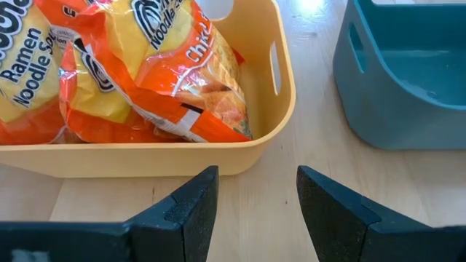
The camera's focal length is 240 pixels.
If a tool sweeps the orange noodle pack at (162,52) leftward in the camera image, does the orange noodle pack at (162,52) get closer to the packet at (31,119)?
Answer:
yes
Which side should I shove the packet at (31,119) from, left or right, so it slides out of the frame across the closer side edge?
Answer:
right
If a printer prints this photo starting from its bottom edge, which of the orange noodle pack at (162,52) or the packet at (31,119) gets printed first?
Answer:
the packet
